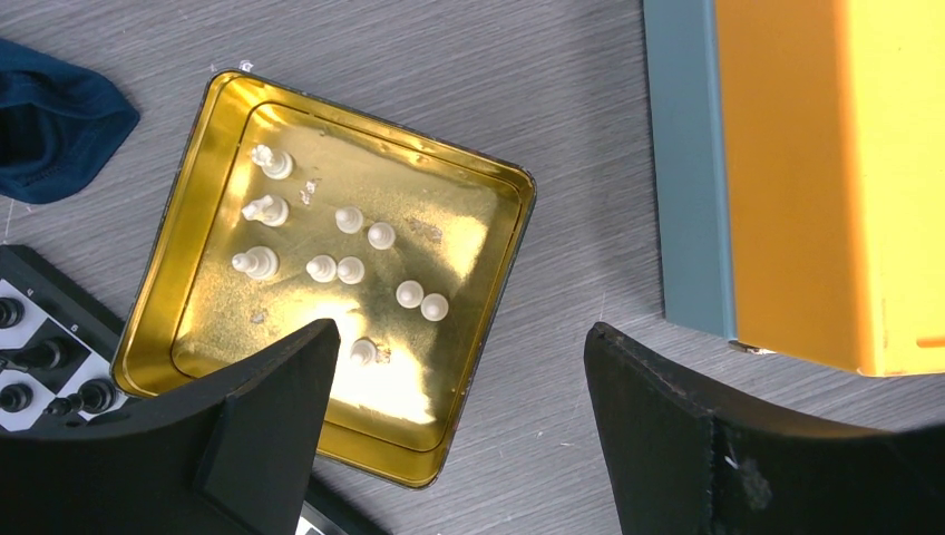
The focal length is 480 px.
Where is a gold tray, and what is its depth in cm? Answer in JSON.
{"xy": [454, 197], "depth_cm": 28.5}
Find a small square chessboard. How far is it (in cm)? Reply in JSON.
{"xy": [60, 331], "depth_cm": 26.7}
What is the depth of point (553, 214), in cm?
29.0
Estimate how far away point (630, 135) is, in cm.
29.1
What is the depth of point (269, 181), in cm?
28.1
